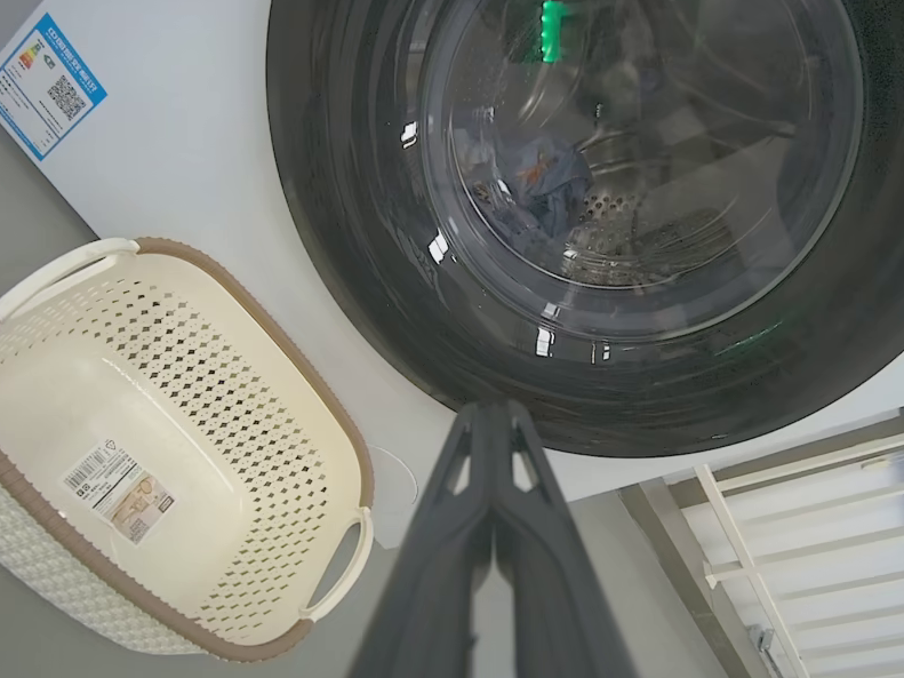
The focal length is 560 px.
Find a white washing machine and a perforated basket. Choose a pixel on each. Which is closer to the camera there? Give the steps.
White washing machine: at (613, 168), depth ~ 40.7 cm
Perforated basket: at (140, 452), depth ~ 46.6 cm
Compare the depths: 40.7 < 46.6
Closer to the camera: white washing machine
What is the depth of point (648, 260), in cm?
43.1
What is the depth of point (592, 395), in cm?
43.9
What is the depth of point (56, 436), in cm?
41.6
